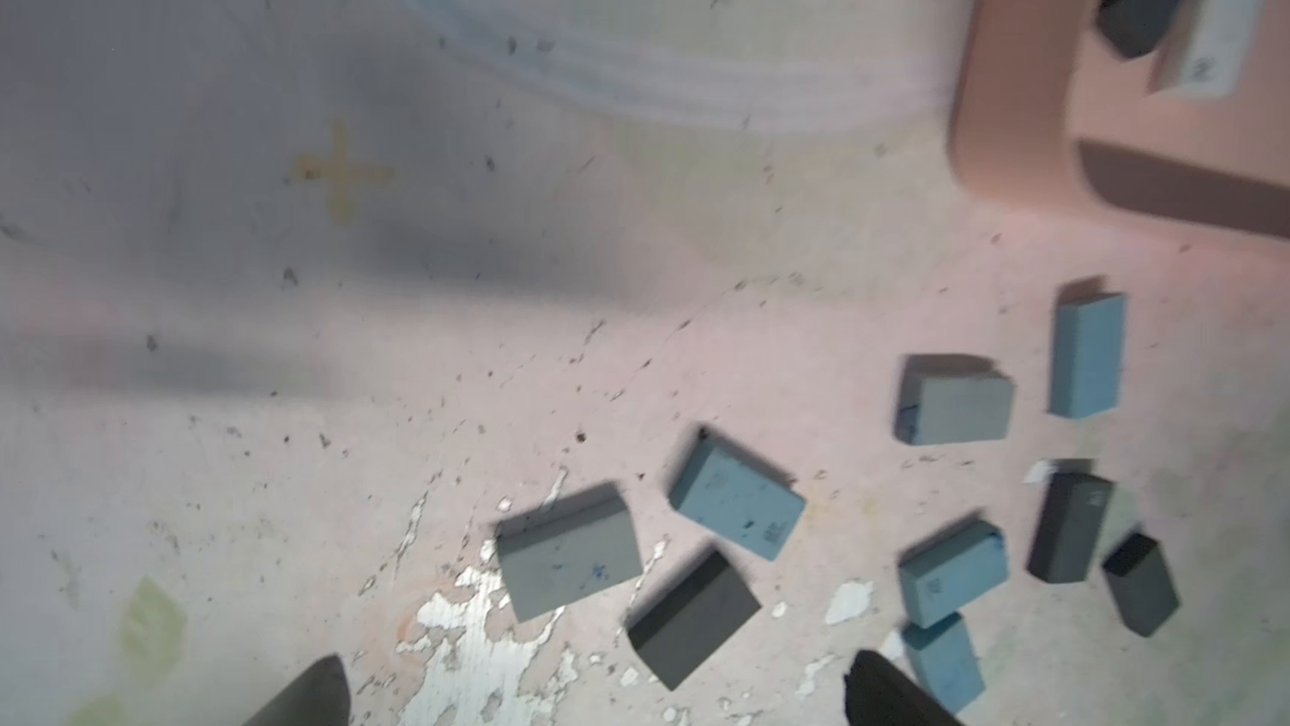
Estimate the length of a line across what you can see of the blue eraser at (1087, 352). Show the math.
Real size ≈ 4.7 cm
Endpoints: (1083, 418), (1091, 295)
Size in pixels = sqrt((1091 - 1083)^2 + (418 - 295)^2) = 123 px
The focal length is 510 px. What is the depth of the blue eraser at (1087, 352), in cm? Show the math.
Depth = focal length * real size / size in pixels = 510 * 4.7 / 123 = 19.5 cm
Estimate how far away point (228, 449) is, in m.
0.14
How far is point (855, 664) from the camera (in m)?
0.09
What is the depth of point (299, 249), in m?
0.13
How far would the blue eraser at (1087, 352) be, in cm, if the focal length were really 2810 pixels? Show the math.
Depth = focal length * real size / size in pixels = 2810 * 4.7 / 123 = 107.4 cm
